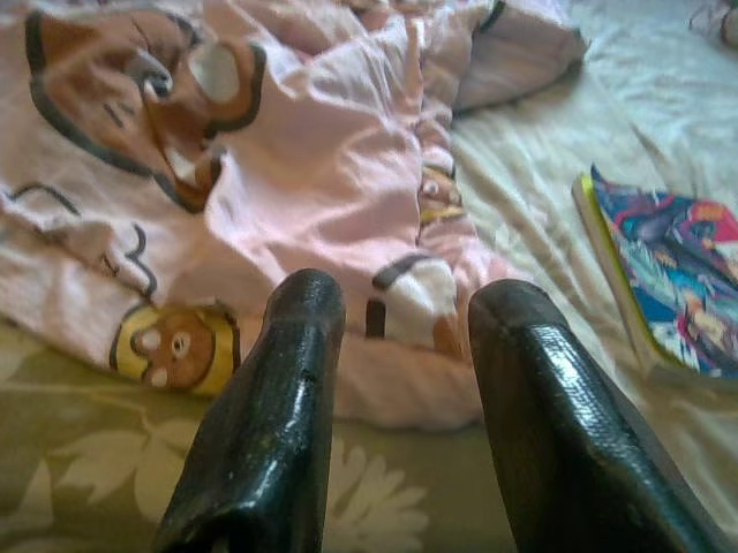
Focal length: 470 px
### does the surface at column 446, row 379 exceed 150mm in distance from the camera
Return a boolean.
True

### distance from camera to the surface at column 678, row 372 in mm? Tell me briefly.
Maybe 291mm.

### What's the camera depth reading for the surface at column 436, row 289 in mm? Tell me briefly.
254mm, roughly.

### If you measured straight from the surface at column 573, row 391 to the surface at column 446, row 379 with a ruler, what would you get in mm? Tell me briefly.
Just about 188mm.

